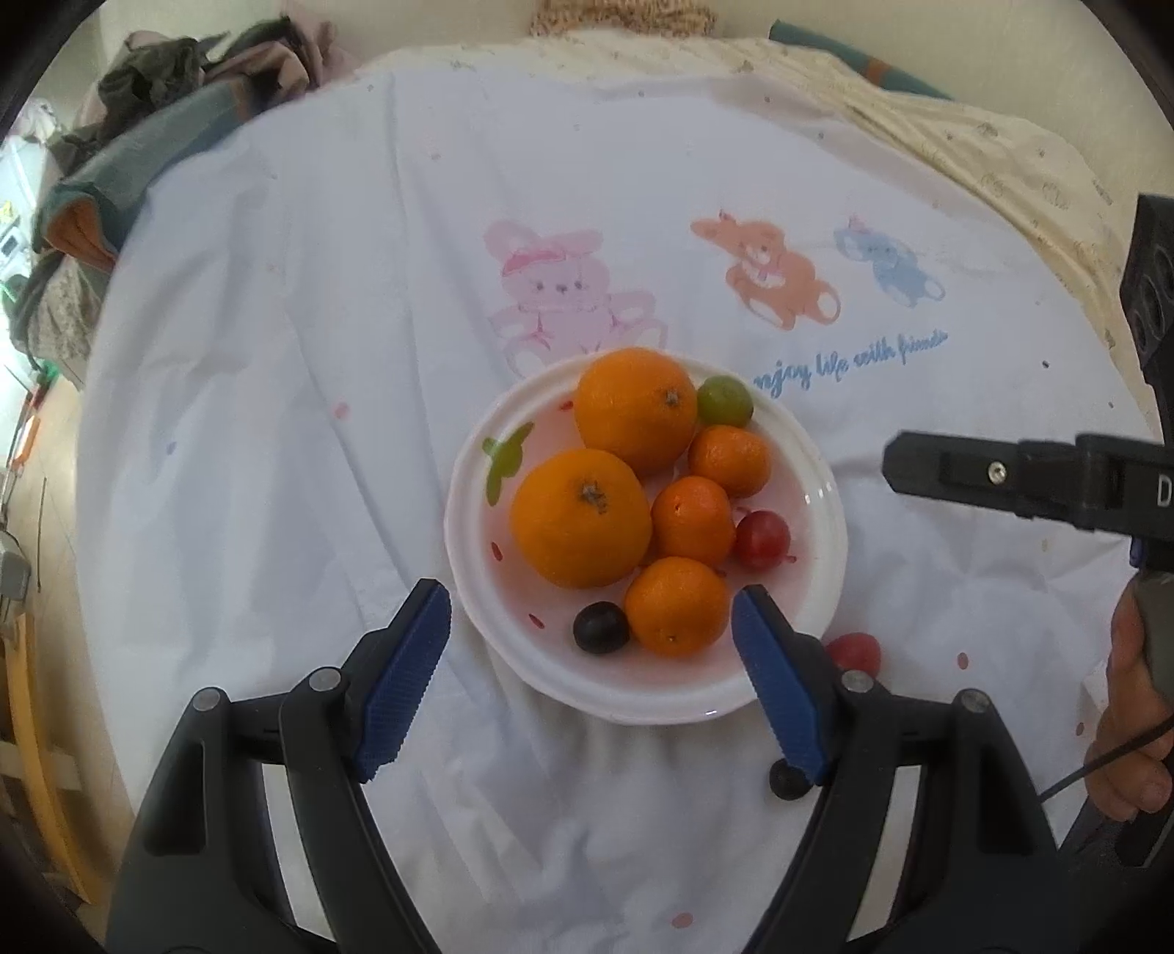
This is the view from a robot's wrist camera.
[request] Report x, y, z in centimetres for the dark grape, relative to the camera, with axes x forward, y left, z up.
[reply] (18.4, -0.5, -6.7)
